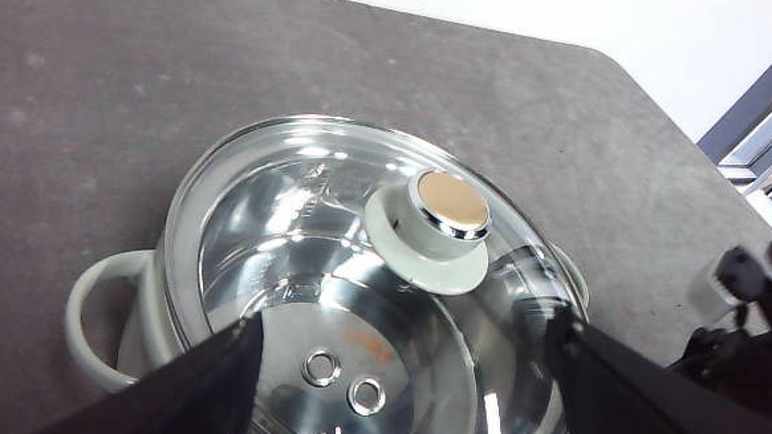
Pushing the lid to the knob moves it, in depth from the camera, closer
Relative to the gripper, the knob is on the right.
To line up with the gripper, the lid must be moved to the right in this image.
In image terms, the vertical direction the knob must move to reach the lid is down.
